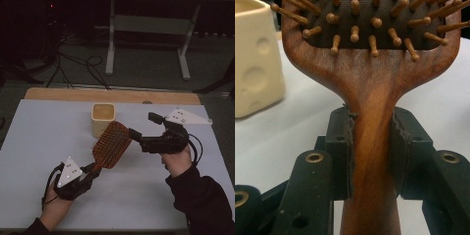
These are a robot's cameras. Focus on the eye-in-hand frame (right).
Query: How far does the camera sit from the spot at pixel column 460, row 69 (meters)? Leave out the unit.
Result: 0.36
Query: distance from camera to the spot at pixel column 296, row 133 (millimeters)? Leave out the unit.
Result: 233
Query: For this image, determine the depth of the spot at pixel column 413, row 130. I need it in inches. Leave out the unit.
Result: 3
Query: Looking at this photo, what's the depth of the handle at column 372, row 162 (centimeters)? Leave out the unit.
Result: 9
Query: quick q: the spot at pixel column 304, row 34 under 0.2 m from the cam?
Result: Yep
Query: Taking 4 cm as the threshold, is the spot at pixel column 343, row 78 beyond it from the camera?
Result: Yep
